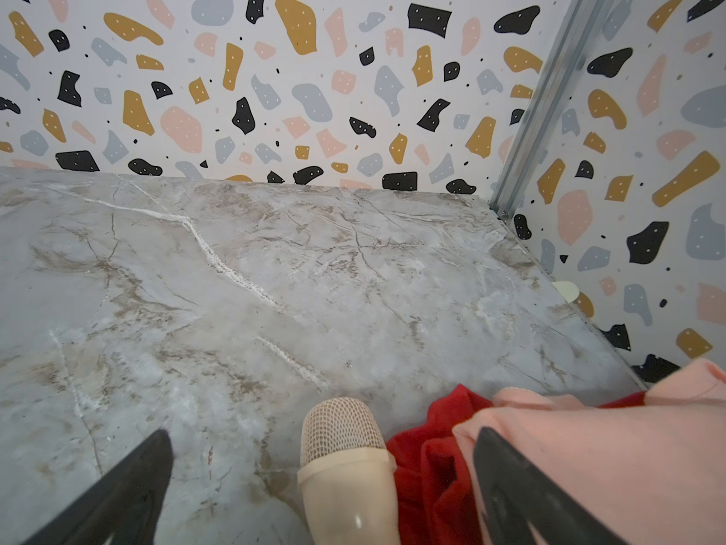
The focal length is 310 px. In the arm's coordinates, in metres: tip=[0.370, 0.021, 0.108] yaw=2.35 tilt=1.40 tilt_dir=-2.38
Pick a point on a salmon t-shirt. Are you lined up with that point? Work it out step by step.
Salmon t-shirt: at (626, 448)
Where the gripper would land if it went straight down: (311, 520)
Gap right in the picture ≈ 0.137 m
Gap up in the picture ≈ 0.016 m
Picture right, in the arm's axes = (cos(yaw), sin(yaw)) = (cos(2.35), sin(2.35)) = (-0.703, 0.711)
Picture up, in the arm's axes = (-sin(yaw), cos(yaw)) = (-0.711, -0.703)
Move = gap right × picture right + gap up × picture up = 0.137 × (-0.703, 0.711) + 0.016 × (-0.711, -0.703) = (-0.108, 0.086) m
Target = tip + move = (0.370, 0.021) + (-0.108, 0.086) = (0.262, 0.107) m
Length of the move = √((-0.108)² + 0.086²) = 0.138 m
Lined up (within 0.02 m)? 0.138 ≥ 0.02, so no
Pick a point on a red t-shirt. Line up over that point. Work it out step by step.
Red t-shirt: at (423, 453)
Where the gripper would land if it went straight down: (311, 520)
Gap right in the picture ≈ 0.055 m
Gap up in the picture ≈ 0.026 m
Picture right, in the arm's axes = (cos(yaw), sin(yaw)) = (cos(2.35), sin(2.35)) = (-0.703, 0.711)
Picture up, in the arm's axes = (-sin(yaw), cos(yaw)) = (-0.711, -0.703)
Move = gap right × picture right + gap up × picture up = 0.055 × (-0.703, 0.711) + 0.026 × (-0.711, -0.703) = (-0.057, 0.021) m
Target = tip + move = (0.370, 0.021) + (-0.057, 0.021) = (0.313, 0.042) m
Length of the move = √((-0.057)² + 0.021²) = 0.061 m
Lined up before moving (within 0.02 m)? 0.061 ≥ 0.02, so no
